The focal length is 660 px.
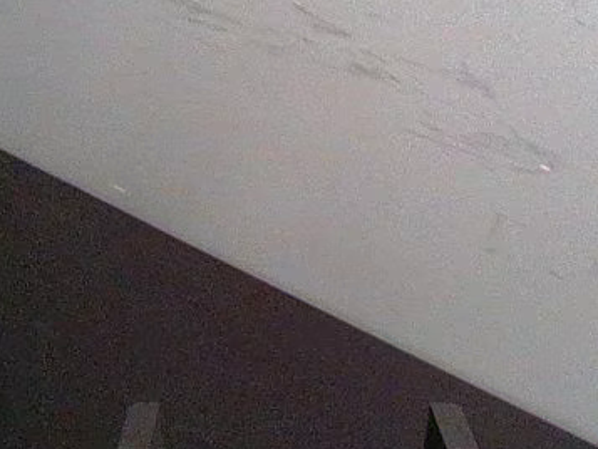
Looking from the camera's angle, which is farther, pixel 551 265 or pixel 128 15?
pixel 128 15

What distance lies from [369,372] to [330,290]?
68 mm

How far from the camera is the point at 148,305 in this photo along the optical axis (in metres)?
0.398

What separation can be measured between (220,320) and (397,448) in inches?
5.04

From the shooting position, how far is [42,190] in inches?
18.37

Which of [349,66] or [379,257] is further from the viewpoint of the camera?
[379,257]

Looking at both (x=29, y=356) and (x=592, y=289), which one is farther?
(x=592, y=289)

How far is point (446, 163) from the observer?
1.335 feet

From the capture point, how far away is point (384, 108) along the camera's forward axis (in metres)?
0.407

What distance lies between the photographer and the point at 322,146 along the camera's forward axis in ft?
1.402

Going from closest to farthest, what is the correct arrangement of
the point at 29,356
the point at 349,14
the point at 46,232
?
the point at 29,356 → the point at 349,14 → the point at 46,232

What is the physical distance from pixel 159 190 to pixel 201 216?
3.7 centimetres

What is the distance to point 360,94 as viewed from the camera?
0.409 m

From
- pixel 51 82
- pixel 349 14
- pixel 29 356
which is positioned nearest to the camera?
pixel 29 356

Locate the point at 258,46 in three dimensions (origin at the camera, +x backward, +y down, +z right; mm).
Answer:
(-418, -114, -26)

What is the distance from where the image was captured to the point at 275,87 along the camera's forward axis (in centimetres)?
42.4

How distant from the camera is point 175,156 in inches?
18.28

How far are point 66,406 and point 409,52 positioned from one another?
0.271m

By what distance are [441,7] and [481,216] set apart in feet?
0.418

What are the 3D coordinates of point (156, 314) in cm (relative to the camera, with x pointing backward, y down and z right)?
(-39.3, 5.4, -8.6)

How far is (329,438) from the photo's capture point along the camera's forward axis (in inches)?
14.10

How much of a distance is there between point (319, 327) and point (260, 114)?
146 millimetres

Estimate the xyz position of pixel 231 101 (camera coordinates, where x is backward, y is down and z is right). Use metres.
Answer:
(-0.436, -0.082, -0.045)
